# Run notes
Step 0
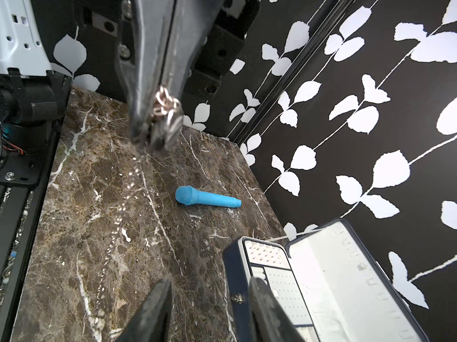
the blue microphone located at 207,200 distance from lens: 524 millimeters
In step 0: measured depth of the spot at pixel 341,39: 738 millimeters
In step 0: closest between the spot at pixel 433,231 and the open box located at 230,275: the open box located at 230,275
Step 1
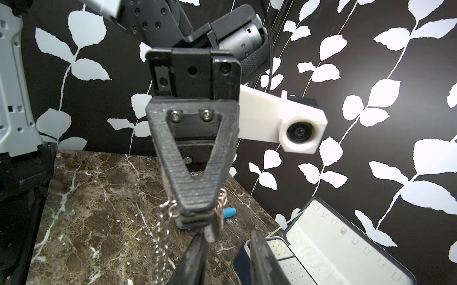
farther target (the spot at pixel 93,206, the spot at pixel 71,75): the spot at pixel 71,75
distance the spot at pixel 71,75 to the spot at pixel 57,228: 411 millimeters
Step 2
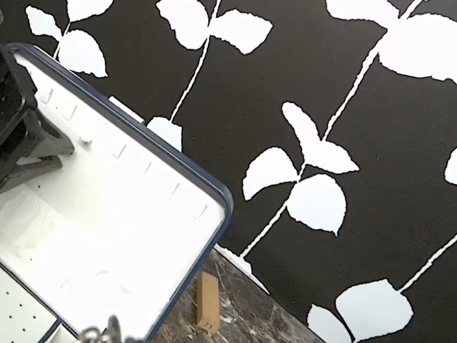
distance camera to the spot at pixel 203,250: 353 millimeters
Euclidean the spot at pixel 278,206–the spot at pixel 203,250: 315 millimeters
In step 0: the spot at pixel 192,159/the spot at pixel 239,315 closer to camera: the spot at pixel 239,315
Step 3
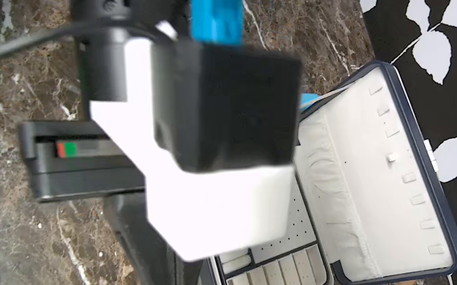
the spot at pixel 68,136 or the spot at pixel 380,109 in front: the spot at pixel 68,136
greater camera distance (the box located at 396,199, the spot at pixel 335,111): the spot at pixel 335,111
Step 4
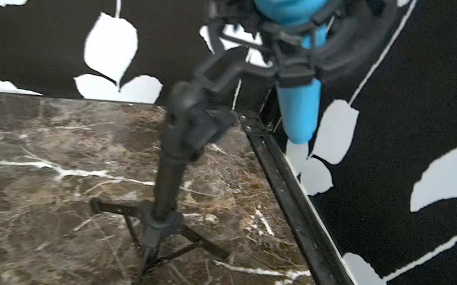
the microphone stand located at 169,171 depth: 178 millimeters
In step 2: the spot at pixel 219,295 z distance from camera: 611 millimeters
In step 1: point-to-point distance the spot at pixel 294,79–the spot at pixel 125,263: 850 millimeters
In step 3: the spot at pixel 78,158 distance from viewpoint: 139 millimeters
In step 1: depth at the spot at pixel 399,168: 474 millimeters
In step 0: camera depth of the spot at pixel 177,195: 482 millimeters
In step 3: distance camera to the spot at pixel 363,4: 775 millimeters
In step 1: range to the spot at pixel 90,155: 548 millimeters
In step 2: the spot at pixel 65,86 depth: 362 millimeters
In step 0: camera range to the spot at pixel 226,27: 115 millimeters
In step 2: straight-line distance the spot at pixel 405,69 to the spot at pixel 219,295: 342 millimeters
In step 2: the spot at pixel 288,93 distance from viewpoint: 611 millimeters
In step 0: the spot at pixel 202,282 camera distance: 396 millimeters
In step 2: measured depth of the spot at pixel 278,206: 657 millimeters
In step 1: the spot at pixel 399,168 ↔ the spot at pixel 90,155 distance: 985 millimeters
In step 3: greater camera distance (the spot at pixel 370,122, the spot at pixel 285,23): the spot at pixel 285,23
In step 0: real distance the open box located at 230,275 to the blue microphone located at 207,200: 183 millimeters
